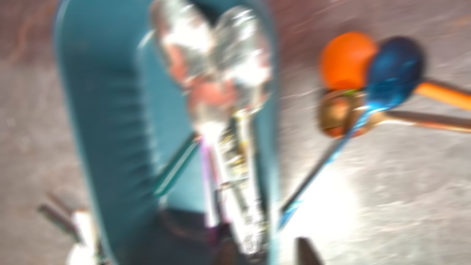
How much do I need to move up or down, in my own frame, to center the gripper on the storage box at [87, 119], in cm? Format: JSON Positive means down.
{"down_cm": -3}
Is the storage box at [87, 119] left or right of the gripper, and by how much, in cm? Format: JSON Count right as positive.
{"right_cm": -15}
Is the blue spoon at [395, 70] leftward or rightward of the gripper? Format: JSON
{"answer": "right"}
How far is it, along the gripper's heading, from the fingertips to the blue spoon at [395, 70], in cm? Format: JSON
{"answer_cm": 9}
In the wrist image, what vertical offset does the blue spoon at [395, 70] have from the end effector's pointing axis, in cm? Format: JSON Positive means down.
{"down_cm": -6}
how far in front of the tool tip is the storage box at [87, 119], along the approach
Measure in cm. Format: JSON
{"answer_cm": 9}
